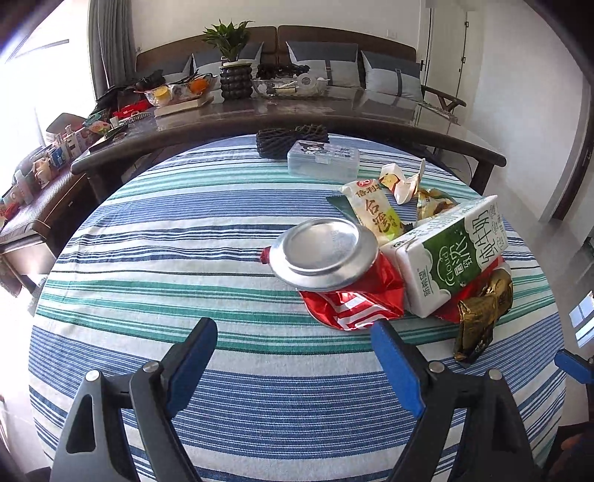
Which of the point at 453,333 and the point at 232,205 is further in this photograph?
the point at 232,205

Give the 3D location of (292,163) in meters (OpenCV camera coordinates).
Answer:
(0.000, -0.115, 0.266)

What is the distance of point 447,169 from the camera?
71.5 centimetres

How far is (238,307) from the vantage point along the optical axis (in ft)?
0.500

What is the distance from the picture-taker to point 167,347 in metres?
0.128

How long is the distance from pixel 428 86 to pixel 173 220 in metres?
3.571

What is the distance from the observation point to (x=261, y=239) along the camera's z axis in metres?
0.199

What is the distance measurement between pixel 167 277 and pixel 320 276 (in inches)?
5.03

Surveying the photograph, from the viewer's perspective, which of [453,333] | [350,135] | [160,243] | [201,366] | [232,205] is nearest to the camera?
[201,366]

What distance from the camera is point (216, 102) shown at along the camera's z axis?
0.549 meters

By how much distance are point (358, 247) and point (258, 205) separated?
14.3cm

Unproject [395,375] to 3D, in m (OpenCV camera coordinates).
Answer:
(0.043, 0.050, 0.079)

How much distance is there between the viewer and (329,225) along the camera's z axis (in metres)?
0.139

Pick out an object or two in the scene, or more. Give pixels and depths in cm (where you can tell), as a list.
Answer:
- pale snack packet (375, 211): 16.6 cm
- striped cloth (185, 260): 17.9 cm
- green-and-white milk carton (448, 251): 12.1 cm
- clear plastic box (323, 161)
- crumpled gold foil wrapper (483, 316): 10.8 cm

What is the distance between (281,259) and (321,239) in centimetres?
2.7

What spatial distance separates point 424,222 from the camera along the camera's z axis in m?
0.175

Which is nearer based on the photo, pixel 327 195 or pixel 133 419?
pixel 133 419

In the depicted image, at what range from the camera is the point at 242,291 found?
0.529 feet
